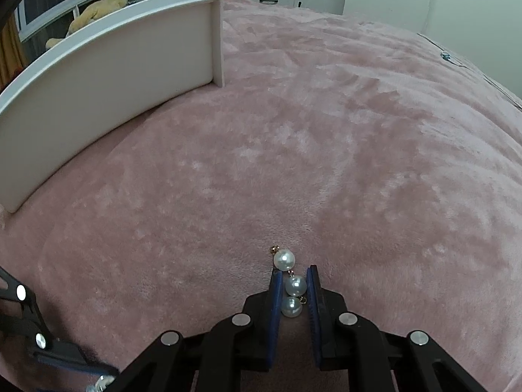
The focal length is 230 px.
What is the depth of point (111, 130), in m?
0.16
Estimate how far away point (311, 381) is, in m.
0.09
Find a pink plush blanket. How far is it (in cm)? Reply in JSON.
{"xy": [434, 204], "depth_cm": 13.9}
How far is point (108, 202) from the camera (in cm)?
12.3
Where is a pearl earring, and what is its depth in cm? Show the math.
Location: (292, 306)
Edges: (285, 249), (297, 316)
Span in the image = √((297 − 285)² + (316 − 249)²) = 68 px
Real span ≈ 3.4 cm
Depth = focal length × real span ÷ span in the image = 230 × 3.4 ÷ 68 = 11.5 cm
